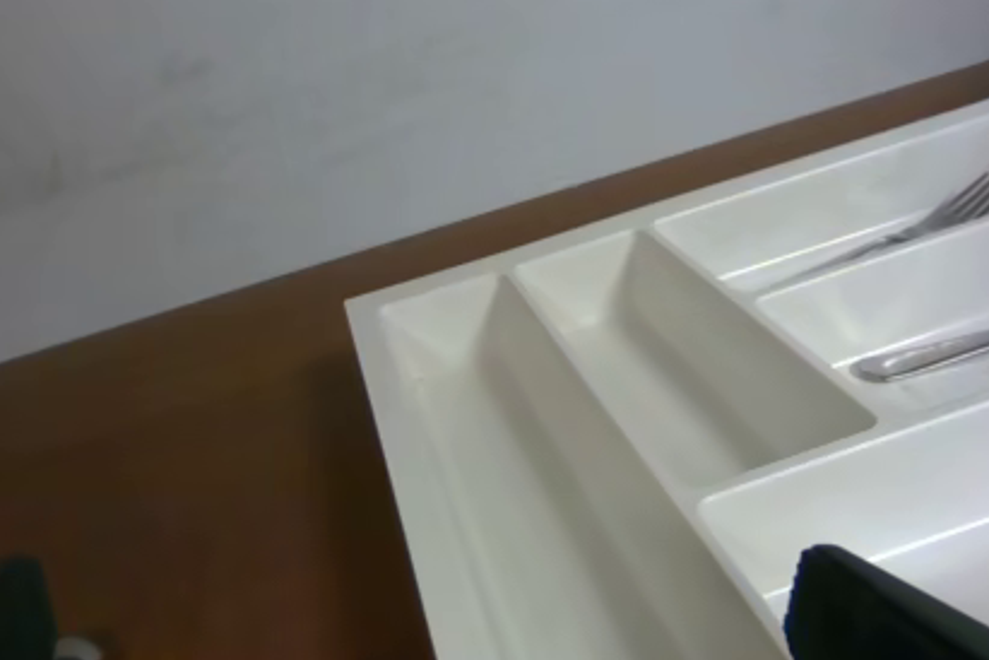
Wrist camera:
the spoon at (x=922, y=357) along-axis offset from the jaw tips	0.249 m.
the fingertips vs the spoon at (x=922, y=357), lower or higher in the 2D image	Lower.
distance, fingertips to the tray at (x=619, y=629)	0.215 m.
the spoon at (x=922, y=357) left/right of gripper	Right.
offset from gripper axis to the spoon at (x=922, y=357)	Right 0.234 m / down 0.107 m.
